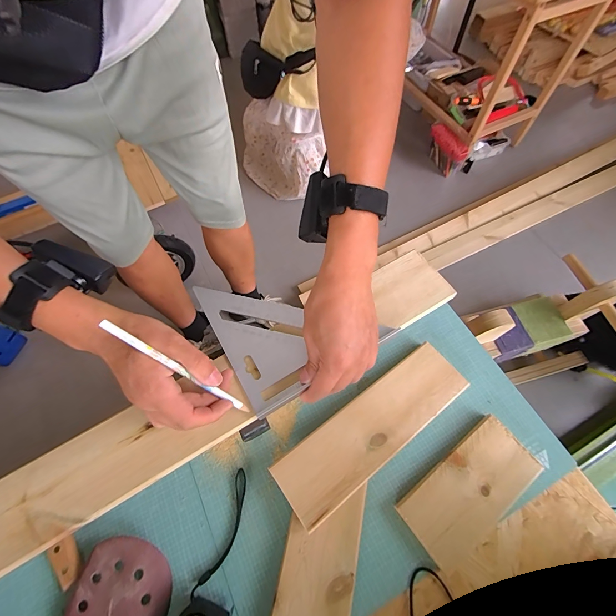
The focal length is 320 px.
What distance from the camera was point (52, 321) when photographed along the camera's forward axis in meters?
0.292

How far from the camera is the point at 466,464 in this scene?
40.3cm

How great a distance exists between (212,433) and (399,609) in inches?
11.37

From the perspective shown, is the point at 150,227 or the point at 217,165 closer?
the point at 217,165

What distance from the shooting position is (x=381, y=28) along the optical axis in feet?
0.830

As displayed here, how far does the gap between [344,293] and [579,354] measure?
39.44 inches

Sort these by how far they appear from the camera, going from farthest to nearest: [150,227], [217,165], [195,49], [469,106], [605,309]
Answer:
1. [469,106]
2. [605,309]
3. [150,227]
4. [217,165]
5. [195,49]

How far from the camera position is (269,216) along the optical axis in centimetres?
134.6

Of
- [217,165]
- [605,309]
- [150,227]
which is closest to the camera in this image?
[217,165]

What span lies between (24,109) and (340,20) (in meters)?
0.386

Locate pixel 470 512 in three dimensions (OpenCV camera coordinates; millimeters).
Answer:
(196, 247, 387)

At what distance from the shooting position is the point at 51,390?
3.446ft

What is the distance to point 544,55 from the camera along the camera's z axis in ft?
5.297

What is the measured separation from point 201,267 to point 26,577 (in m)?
0.939

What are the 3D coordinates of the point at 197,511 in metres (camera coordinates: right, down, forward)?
(-0.138, 0.254, 0.398)

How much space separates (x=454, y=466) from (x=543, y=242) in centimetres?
124.2

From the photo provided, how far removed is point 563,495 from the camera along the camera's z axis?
40.6 centimetres

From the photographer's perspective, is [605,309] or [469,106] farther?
[469,106]

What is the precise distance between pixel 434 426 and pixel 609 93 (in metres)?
2.298

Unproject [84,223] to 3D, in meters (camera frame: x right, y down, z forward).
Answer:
(-0.378, -0.142, 0.539)

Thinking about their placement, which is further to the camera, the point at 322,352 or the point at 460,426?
the point at 460,426

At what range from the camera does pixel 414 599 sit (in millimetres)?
358

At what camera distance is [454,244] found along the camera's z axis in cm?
123.2
